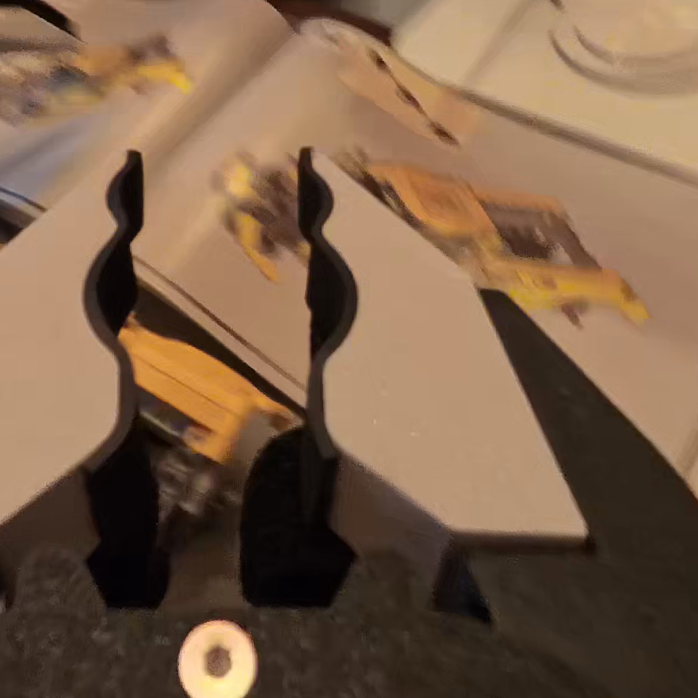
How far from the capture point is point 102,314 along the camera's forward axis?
0.293 feet

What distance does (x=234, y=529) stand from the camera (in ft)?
0.82

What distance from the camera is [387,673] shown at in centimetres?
5.6

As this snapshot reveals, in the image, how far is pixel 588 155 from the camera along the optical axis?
0.33 metres

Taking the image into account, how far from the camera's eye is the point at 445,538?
70 millimetres

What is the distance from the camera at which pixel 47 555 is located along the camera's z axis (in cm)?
6.0

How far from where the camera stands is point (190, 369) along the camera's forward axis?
22.7cm
